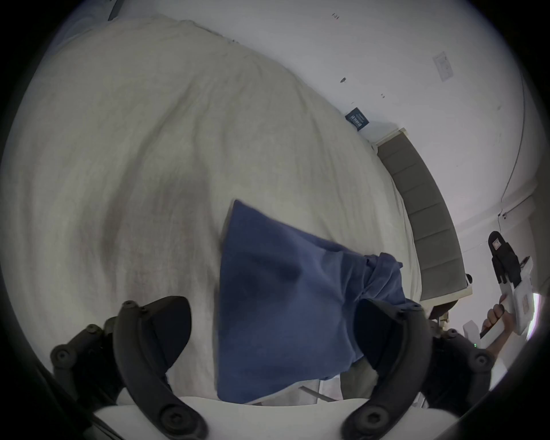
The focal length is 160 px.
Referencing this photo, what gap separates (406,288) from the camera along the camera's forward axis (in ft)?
1.593

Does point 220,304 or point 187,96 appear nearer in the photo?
point 220,304

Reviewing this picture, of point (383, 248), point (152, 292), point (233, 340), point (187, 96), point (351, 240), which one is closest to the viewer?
point (152, 292)

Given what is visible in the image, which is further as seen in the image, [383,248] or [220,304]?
[383,248]

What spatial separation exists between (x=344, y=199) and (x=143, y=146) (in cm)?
33.6

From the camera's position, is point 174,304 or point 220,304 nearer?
point 174,304

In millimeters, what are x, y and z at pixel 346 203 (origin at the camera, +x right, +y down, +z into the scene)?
(146, -37, 316)

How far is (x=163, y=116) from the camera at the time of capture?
128mm

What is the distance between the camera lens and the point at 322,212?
248 millimetres

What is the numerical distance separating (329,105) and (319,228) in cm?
83.4

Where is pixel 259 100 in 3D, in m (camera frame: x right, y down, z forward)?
(-0.030, -0.225, 0.251)

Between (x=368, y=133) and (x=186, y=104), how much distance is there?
132.8 centimetres

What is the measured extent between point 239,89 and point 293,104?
0.174m

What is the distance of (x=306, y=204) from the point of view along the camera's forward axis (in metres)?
0.228

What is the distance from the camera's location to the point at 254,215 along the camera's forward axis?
0.532ft

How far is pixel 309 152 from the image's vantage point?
286 millimetres

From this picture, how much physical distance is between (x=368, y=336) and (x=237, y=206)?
5.83 inches

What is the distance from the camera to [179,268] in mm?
106

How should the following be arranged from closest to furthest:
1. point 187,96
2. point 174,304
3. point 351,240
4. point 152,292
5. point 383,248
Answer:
1. point 174,304
2. point 152,292
3. point 187,96
4. point 351,240
5. point 383,248

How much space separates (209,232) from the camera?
0.433 ft

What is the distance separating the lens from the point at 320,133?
36.8 centimetres

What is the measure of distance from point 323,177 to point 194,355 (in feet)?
1.021

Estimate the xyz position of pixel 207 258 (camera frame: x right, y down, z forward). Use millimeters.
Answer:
(-55, 31, 124)
